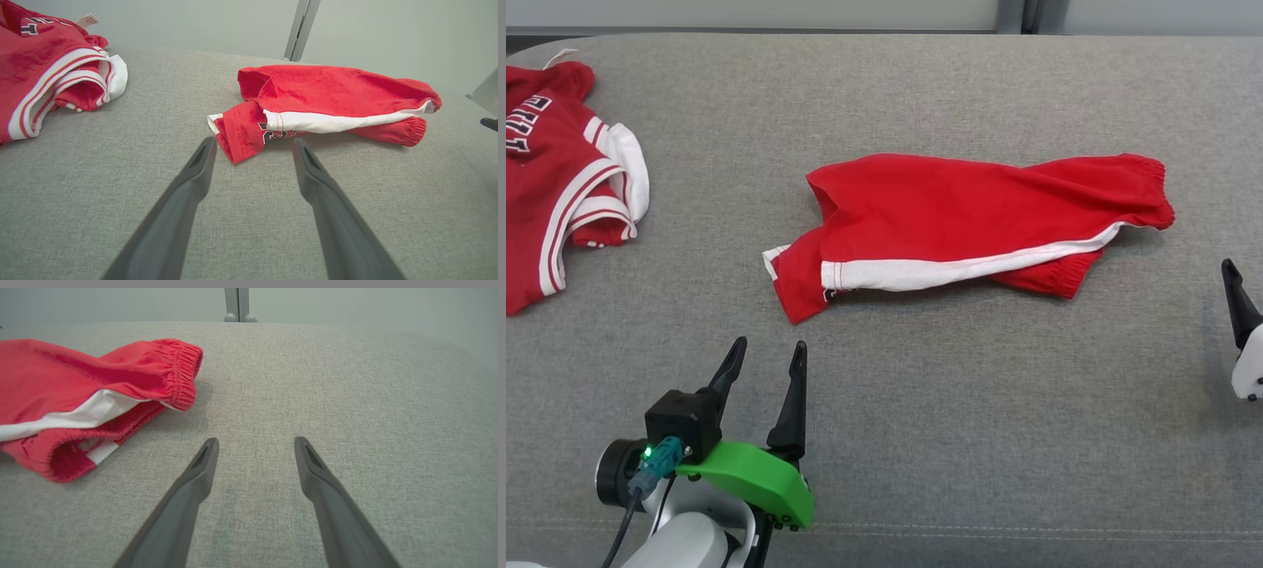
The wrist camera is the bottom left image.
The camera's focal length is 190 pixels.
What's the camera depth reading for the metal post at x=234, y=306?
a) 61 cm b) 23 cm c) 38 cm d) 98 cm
a
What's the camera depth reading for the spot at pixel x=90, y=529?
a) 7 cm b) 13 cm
b
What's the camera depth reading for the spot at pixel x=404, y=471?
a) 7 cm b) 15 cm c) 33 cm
b
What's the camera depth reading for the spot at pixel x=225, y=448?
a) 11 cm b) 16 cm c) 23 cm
b
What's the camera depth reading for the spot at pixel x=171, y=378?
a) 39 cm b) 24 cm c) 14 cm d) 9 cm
c
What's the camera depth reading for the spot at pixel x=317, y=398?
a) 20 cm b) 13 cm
a
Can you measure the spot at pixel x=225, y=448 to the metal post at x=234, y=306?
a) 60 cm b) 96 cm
a
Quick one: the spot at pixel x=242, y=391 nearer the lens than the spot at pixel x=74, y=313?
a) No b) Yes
b
